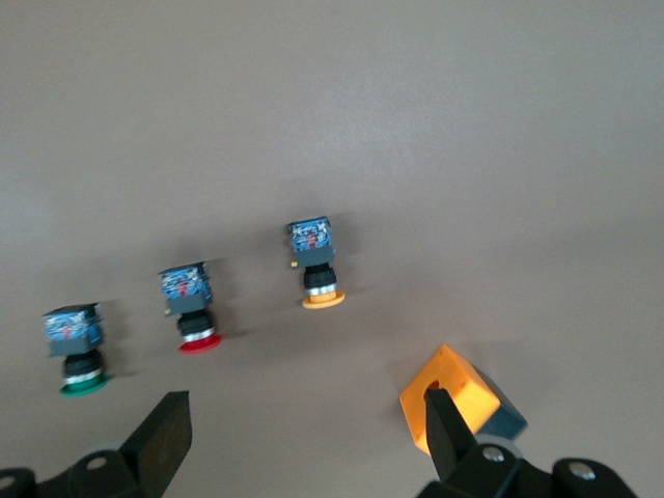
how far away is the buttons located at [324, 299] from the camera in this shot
Around 361 mm
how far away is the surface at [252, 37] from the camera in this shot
Around 342 mm
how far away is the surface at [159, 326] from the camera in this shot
Around 386 mm
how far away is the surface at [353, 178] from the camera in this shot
Around 366 mm
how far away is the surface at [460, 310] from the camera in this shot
Around 390 mm
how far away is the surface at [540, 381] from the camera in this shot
Around 406 mm
